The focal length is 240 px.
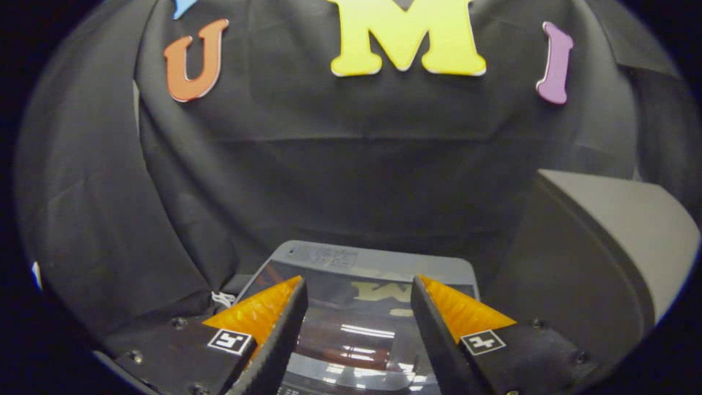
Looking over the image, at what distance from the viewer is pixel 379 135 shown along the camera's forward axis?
1.543 ft

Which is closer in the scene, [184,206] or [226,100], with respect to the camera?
[226,100]

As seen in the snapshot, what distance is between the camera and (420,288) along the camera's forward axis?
13.5 cm

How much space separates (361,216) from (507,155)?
1.284ft

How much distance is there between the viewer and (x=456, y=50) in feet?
1.132

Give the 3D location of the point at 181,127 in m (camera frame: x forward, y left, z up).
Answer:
(0.532, 0.511, 0.229)

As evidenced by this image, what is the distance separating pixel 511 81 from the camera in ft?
1.162

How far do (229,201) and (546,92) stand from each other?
0.920 metres

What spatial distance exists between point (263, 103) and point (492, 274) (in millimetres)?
832

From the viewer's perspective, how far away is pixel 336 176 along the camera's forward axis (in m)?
0.535

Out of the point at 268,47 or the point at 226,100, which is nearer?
the point at 268,47

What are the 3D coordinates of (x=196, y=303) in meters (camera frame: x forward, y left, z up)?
(0.817, 0.742, -0.585)

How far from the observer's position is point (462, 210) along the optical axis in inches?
20.39

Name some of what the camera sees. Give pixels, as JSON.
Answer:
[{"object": "thin white cord", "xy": [223, 299]}, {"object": "small top-loading washing machine", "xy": [357, 266]}]

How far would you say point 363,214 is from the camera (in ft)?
1.871

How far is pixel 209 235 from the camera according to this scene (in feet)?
2.418

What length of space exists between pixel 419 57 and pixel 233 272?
1013 mm

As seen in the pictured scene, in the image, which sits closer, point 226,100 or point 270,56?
point 270,56
